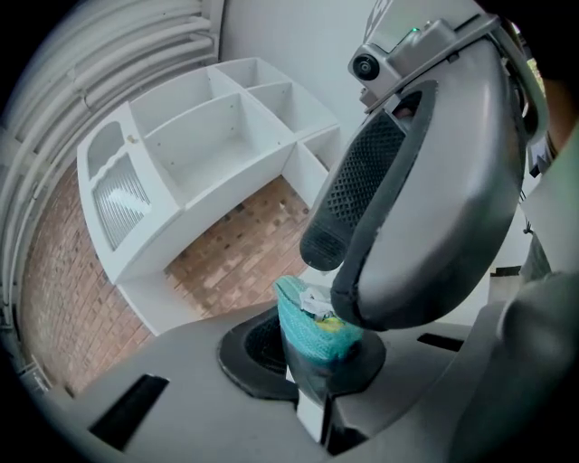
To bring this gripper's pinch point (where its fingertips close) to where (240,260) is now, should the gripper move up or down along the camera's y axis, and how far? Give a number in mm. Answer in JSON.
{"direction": "down", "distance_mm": 85}

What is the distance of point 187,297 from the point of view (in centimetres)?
49.3

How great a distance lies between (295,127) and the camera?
26.71 inches

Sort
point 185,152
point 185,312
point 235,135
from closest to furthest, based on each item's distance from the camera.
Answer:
point 185,312, point 185,152, point 235,135

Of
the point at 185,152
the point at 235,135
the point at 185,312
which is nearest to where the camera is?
the point at 185,312

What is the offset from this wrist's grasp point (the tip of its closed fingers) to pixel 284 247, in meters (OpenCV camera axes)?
(-0.061, 0.029, 0.577)

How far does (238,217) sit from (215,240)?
152 mm

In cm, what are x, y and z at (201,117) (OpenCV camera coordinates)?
(-34.9, -42.5, 36.2)

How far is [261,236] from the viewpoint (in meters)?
0.653

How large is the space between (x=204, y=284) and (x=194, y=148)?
60.6cm

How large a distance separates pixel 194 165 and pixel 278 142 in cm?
39.7

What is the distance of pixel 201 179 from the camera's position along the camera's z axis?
1.695 ft

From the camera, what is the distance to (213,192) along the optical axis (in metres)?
0.323

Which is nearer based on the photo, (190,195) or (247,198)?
(190,195)

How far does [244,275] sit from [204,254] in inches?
8.11

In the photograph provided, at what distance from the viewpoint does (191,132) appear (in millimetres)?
387

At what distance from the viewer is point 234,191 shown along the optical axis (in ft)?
1.396

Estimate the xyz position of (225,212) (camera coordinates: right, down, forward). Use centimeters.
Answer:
(-28.5, -7.8, 52.7)

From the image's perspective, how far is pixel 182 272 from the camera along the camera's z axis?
0.501 meters

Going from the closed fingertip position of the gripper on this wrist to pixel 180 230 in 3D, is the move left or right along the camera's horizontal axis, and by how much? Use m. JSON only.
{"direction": "left", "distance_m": 0.343}

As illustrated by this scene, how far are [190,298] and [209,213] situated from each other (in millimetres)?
419

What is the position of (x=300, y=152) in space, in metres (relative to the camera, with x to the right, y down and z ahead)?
(0.021, -0.281, 0.450)

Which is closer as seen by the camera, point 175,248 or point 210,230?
point 175,248

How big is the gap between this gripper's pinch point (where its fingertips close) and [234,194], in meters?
0.443

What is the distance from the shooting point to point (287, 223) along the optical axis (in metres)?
0.710

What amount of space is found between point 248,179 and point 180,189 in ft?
1.126

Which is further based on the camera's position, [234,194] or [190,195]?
[190,195]
